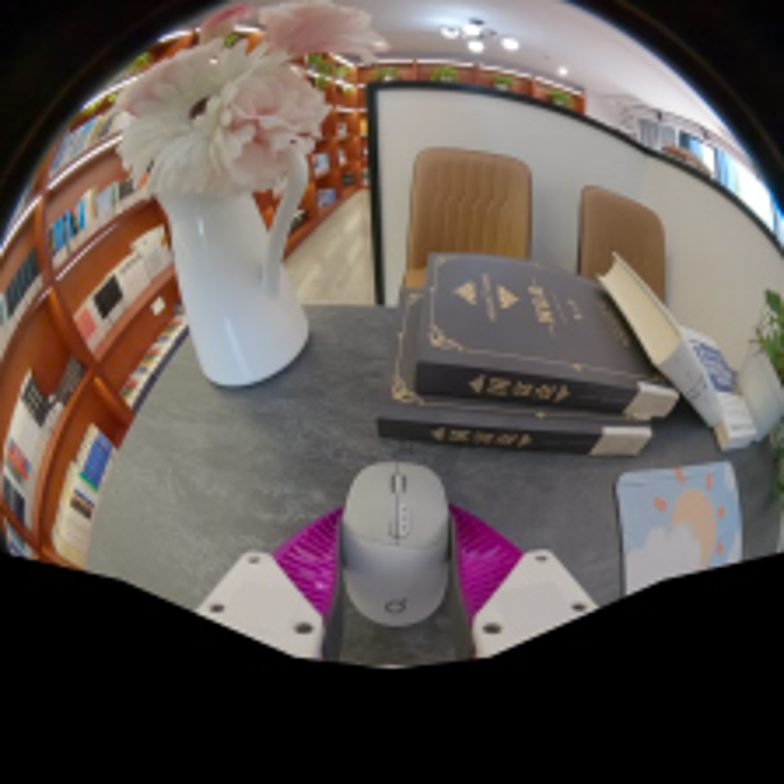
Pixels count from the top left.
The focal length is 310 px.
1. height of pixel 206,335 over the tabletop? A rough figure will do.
6cm.
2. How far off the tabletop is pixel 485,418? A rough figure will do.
3cm.
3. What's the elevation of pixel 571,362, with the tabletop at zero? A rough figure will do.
6cm.
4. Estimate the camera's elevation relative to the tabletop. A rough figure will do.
20cm.
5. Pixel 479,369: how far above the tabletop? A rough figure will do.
6cm.
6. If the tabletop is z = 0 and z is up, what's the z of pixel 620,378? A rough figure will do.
6cm.
